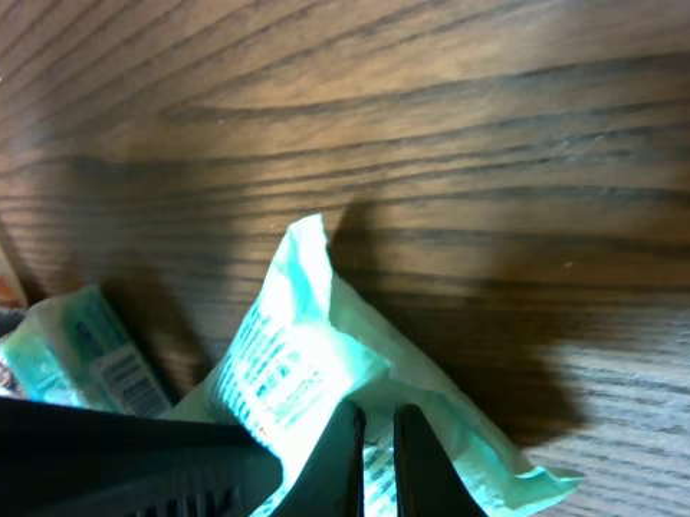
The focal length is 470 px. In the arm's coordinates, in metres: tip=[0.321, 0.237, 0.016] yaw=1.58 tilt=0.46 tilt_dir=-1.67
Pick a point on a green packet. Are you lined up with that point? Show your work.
Green packet: at (72, 354)
Spot straight below the gripper: (395, 425)
Gap right in the picture ≈ -0.131 m
Gap up in the picture ≈ -0.026 m, after correcting for the viewing angle (in raw pixels, the point is above the landing spot)
Picture right, in the arm's axes = (cos(yaw), sin(yaw)) = (cos(1.58), sin(1.58)) = (-0.009, 1.000)
Picture up, in the arm's axes = (-sin(yaw), cos(yaw)) = (-1.000, -0.009)
Move = gap right × picture right + gap up × picture up = -0.131 × (-0.009, 1.000) + (-0.026) × (-1.000, -0.009) = (0.027, -0.131) m
Goal = tip + move = (0.321, 0.237) + (0.027, -0.131) = (0.348, 0.106) m
Distance to move = √(0.027² + (-0.131)²) = 0.134 m
Lined up (within 0.02 m)? 0.134 ≥ 0.02, so no
